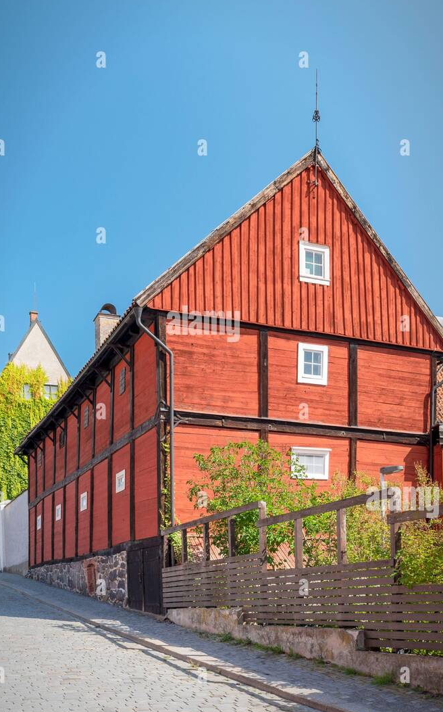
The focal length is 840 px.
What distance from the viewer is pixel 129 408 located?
20.6 m

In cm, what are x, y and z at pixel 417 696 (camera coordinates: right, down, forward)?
(195, 339, 842)

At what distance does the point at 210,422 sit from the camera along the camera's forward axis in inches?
734

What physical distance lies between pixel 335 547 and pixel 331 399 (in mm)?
7411

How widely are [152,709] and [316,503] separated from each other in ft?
26.6

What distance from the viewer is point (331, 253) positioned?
2114cm

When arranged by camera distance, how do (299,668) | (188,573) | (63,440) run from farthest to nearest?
(63,440), (188,573), (299,668)

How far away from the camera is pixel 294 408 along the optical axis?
19.9 meters

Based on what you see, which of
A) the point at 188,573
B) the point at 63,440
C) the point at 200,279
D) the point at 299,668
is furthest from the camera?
the point at 63,440

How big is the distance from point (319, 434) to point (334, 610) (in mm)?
9412

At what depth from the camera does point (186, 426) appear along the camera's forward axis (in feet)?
60.3

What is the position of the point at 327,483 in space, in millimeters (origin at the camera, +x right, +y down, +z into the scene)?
(2494, 2979, 19779)

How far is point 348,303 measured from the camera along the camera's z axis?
2104cm

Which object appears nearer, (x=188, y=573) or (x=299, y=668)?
(x=299, y=668)

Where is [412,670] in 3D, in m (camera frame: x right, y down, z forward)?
(2.00, 3.28, 8.83)

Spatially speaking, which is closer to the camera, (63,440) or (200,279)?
(200,279)

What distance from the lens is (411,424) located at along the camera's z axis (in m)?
21.5

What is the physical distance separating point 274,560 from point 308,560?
1.52 metres

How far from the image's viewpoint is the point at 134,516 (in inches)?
791

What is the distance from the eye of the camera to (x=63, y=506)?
29.4m

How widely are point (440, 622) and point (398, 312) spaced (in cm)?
1346

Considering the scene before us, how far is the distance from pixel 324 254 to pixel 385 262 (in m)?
1.85

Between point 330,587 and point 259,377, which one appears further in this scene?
point 259,377
